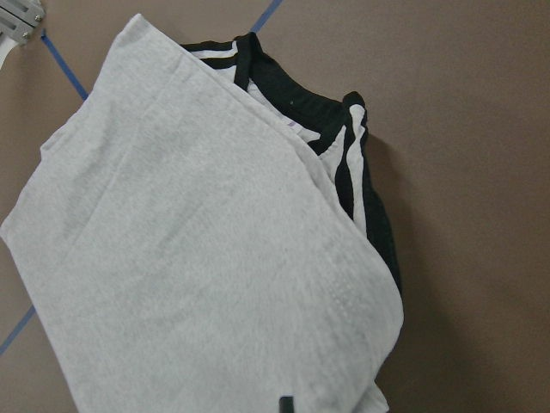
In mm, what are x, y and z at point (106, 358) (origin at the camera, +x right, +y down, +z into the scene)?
(-156, 141, 366)

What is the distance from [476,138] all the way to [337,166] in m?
0.09

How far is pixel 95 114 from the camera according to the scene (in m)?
0.43

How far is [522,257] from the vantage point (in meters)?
0.24

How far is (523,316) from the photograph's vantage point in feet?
0.76

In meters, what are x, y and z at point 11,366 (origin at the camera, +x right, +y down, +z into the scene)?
(-0.302, 0.185, 0.451)

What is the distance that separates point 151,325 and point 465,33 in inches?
13.21

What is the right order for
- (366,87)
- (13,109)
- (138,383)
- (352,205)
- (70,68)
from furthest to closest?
(13,109) > (70,68) > (138,383) > (366,87) > (352,205)

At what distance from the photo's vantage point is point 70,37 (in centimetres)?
55.8

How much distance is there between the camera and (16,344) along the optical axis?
45.4cm

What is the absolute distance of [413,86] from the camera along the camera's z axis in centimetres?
29.6

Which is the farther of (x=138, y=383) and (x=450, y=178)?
(x=138, y=383)

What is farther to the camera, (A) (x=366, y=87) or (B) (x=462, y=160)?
(A) (x=366, y=87)

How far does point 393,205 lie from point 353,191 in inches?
1.23

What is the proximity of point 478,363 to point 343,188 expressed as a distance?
0.14 meters

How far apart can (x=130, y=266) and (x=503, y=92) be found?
1.081ft

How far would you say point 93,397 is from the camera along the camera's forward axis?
36.2cm

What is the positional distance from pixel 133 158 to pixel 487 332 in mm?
326

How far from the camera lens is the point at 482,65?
27.5 centimetres

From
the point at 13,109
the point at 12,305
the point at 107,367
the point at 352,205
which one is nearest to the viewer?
the point at 352,205

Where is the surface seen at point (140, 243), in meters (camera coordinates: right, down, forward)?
(-0.123, 0.034, 0.362)

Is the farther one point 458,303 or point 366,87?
point 366,87

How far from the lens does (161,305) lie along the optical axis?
33.6 cm
